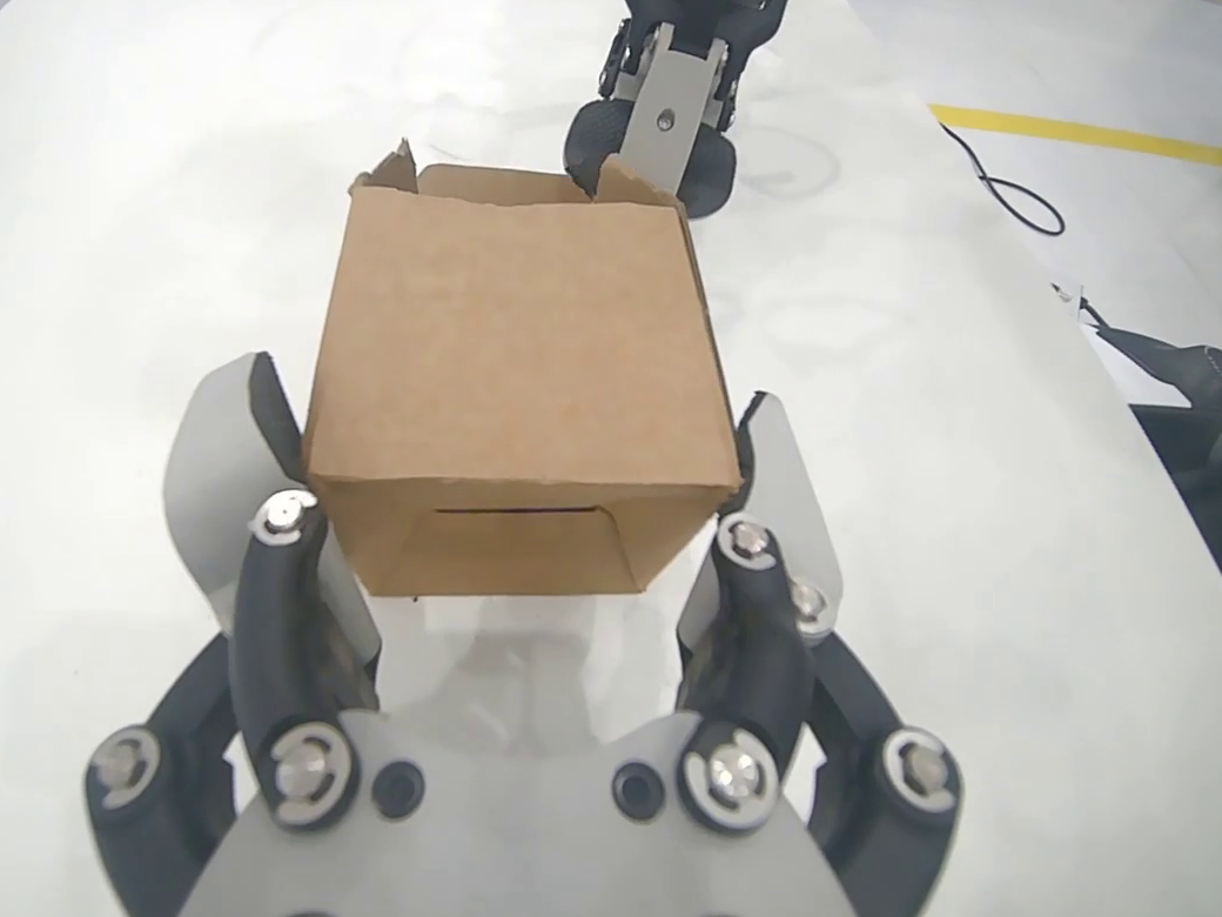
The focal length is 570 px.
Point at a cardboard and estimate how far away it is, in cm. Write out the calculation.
Location: (521, 421)
Opposite edges: (316, 372), (719, 366)
Size in pixels = √((719 − 316)² + (372 − 366)²) = 403 px
Actual size ≈ 7.8 cm
Distance = focal length × actual size ÷ size in pixels = 570 × 7.8 ÷ 403 = 11.0 cm
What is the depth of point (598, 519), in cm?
10.9
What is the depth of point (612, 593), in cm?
15.8
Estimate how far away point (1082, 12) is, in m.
1.940
